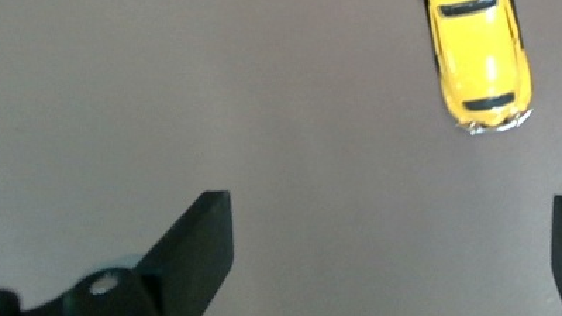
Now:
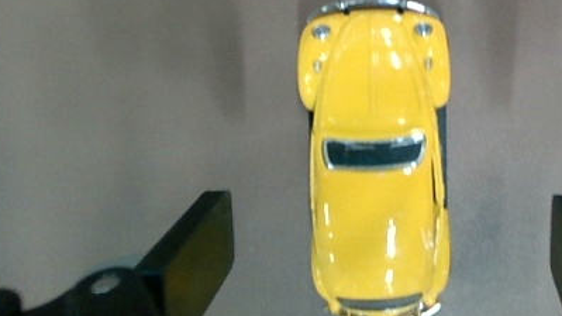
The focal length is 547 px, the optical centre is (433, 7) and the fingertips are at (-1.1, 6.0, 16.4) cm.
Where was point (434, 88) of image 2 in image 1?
out of view
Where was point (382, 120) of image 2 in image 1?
out of view
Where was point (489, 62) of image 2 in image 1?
out of view
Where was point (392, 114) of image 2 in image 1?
out of view
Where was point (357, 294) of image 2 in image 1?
[473, 96]
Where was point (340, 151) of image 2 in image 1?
[448, 9]
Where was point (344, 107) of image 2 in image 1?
out of view
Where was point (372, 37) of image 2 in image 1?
out of view
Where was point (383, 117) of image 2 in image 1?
out of view
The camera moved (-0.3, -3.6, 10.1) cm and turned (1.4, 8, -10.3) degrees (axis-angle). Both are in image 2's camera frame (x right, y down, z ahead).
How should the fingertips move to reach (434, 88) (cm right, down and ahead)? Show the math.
Same point in image 1: out of view, so can't triangulate
Depth by eye ≈ 17.1 cm
Right of the camera = (x − centre x) × depth ÷ focal length = (434 − 433) × 17.1 ÷ 547 = 0.0 cm
Down from the camera = (y − centre y) × depth ÷ focal length = (88 − 7) × 17.1 ÷ 547 = 2.5 cm
Offset = (right, down, depth) − fingertips = (0.0, 2.5, 17.1) − (-1.1, 6.0, 16.4) = (1.1, -3.5, 0.7) cm
Between the fingers? no
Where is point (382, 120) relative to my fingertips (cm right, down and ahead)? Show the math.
Same point in image 1: out of view, so can't triangulate
Depth by eye ≈ 16.0 cm
Right of the camera = (x − centre x) × depth ÷ focal length = (382 − 433) × 16.0 ÷ 547 = -1.5 cm
Down from the camera = (y − centre y) × depth ÷ focal length = (120 − 7) × 16.0 ÷ 547 = 3.3 cm
Offset = (right, down, depth) − fingertips = (-1.5, 3.3, 16.0) − (-1.1, 6.0, 16.4) = (-0.4, -2.7, -0.4) cm
Between the fingers? no
